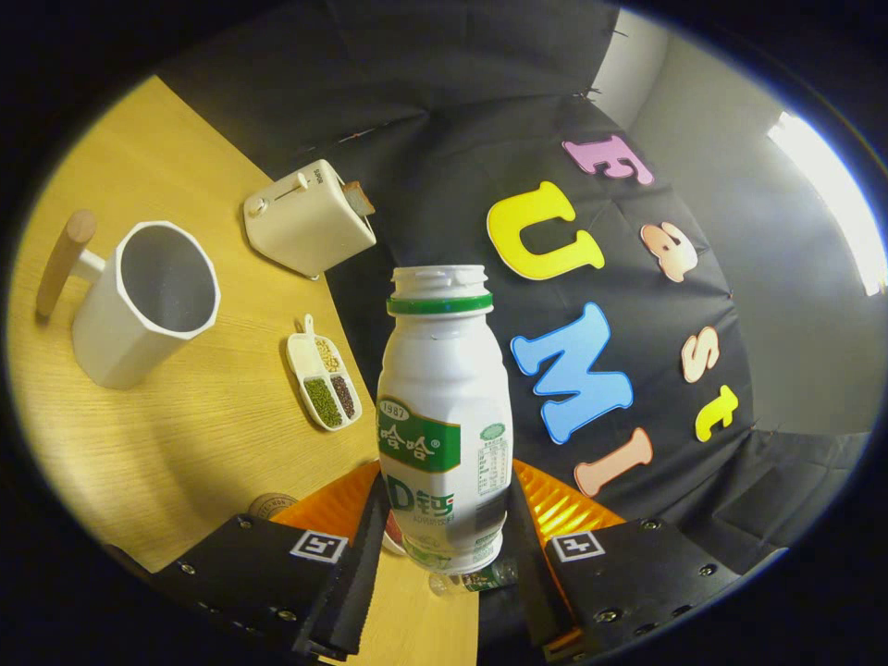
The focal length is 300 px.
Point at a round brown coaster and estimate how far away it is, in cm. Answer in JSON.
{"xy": [271, 506], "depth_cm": 23.4}
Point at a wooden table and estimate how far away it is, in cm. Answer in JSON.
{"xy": [224, 453], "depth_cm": 22.6}
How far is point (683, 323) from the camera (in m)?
0.798
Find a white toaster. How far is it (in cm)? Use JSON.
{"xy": [308, 217], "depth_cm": 50.4}
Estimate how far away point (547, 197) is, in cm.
88.8
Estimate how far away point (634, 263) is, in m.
0.834
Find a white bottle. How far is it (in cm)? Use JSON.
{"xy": [445, 398], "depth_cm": 10.0}
